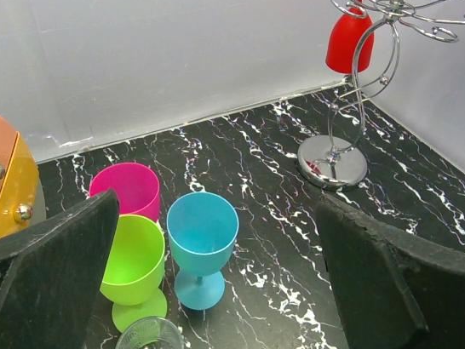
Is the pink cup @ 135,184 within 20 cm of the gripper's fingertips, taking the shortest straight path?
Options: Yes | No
No
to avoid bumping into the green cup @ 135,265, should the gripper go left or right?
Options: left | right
right
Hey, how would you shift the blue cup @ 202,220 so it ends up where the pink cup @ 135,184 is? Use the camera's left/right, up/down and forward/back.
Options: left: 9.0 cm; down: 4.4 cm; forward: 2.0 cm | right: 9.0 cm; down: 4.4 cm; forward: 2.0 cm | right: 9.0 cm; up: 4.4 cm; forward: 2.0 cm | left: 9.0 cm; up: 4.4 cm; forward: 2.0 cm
left: 9.0 cm; up: 4.4 cm; forward: 2.0 cm
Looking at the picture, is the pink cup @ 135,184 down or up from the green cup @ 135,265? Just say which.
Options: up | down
up
